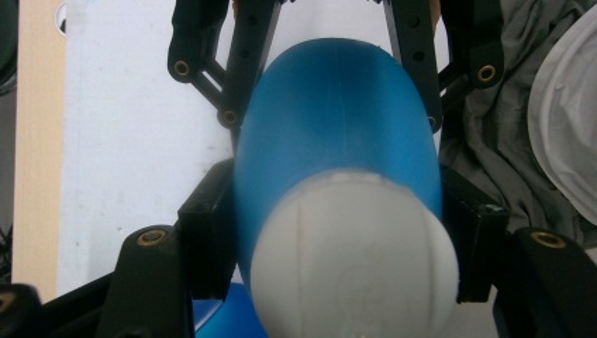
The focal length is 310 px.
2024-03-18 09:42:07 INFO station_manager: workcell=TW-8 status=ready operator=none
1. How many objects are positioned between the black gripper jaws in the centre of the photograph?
There is one object between the jaws.
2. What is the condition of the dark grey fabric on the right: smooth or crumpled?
Crumpled
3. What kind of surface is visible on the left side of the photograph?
A flat white surface with a wooden edge
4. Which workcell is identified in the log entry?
The workcell identified in the log entry is TW-8.
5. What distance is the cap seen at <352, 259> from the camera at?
5.1 cm
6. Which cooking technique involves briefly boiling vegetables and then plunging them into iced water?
Blanching
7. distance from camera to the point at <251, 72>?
10.2 cm
